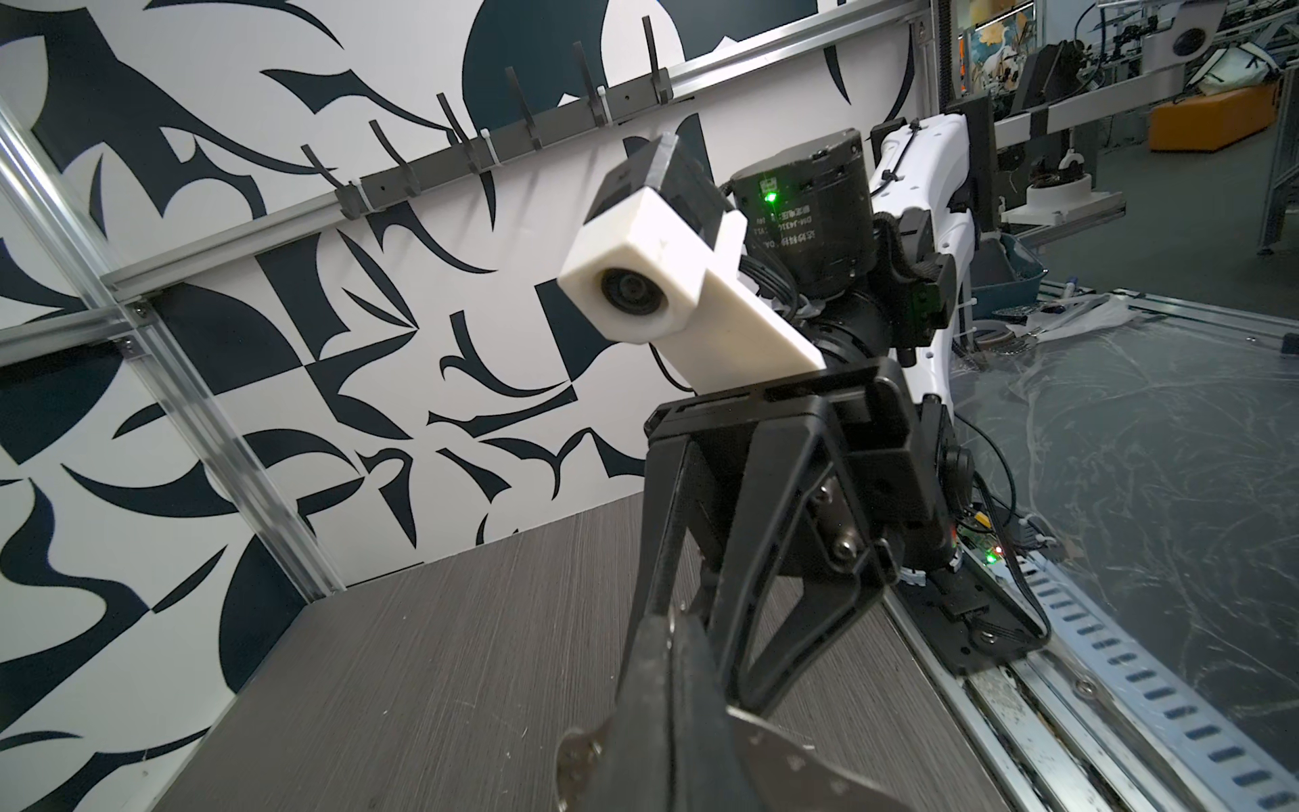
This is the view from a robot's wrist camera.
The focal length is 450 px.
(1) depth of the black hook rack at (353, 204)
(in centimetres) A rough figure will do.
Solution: About 52 cm.
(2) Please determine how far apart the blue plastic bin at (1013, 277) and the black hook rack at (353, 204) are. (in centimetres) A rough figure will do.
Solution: About 97 cm.
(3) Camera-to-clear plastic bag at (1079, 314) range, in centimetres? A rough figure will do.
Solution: About 66 cm.
